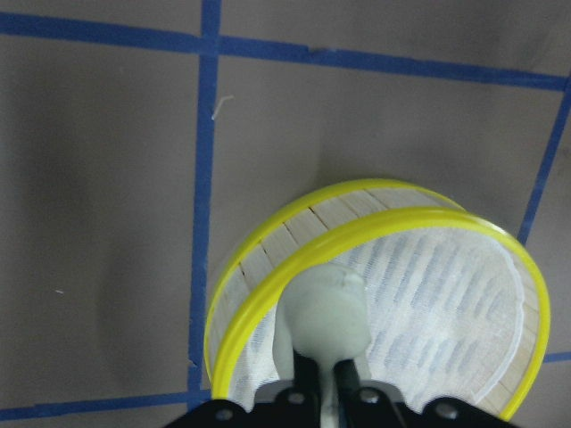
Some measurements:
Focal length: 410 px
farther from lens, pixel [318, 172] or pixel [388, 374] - Pixel [388, 374]
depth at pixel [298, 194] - 26.3 cm
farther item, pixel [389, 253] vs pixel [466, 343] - Pixel [466, 343]
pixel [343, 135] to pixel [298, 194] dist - 4.6 cm
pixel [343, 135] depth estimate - 25.5 cm
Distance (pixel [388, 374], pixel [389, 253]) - 10.1 cm
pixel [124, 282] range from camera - 25.5 cm
